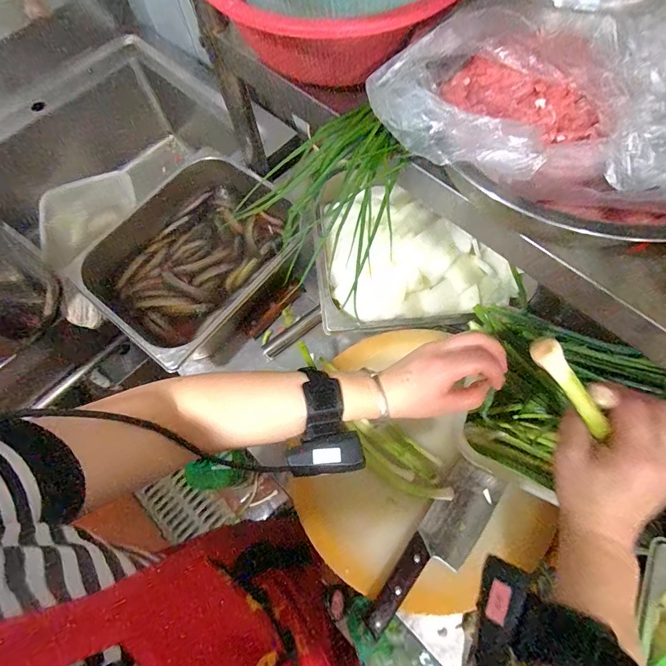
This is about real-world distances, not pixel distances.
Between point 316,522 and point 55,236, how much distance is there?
1.02 metres

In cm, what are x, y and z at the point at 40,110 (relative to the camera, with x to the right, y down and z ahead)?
(-65.7, -50.1, 87.4)

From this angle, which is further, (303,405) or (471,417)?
(471,417)

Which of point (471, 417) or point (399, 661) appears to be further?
point (399, 661)

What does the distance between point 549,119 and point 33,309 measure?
0.74m

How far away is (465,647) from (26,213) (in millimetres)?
1241

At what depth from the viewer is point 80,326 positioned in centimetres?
66.7

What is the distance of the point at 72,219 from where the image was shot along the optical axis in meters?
1.02

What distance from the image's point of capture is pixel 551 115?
0.30 metres

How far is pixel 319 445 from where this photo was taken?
1.175 feet

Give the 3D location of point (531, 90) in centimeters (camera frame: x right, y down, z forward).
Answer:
(16.0, -19.5, 31.2)

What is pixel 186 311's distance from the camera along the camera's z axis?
2.050ft

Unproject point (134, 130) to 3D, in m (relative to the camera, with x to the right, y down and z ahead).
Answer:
(-0.537, -0.548, 1.049)

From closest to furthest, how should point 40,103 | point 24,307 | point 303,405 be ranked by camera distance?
point 303,405
point 24,307
point 40,103

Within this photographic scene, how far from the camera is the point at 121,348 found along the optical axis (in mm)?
707

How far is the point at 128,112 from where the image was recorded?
39.70 inches

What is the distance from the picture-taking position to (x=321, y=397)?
0.37 metres

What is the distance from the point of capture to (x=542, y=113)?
1.006ft

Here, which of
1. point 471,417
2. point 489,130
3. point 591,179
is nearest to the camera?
point 489,130

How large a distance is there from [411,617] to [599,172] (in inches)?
21.02

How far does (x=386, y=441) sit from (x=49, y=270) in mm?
581

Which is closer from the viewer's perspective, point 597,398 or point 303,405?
point 597,398

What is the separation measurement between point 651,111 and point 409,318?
312mm
